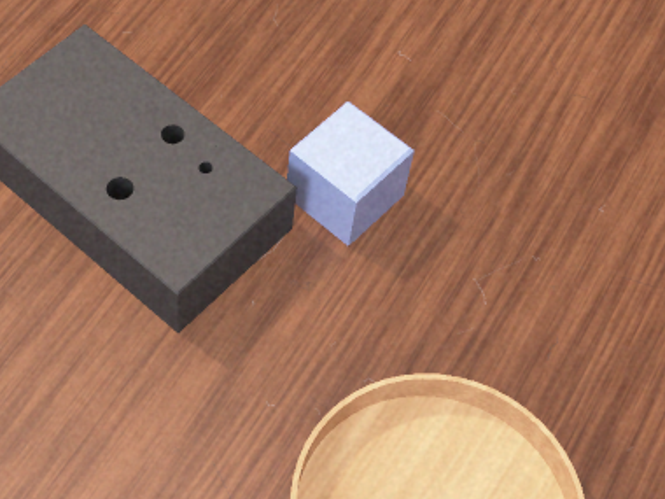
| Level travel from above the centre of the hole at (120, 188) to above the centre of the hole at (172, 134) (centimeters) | 2 centimeters |
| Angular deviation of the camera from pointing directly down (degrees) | 32° |
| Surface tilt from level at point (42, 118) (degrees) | 0° |
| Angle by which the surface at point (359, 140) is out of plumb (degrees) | 90° |
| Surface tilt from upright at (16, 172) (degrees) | 1° |
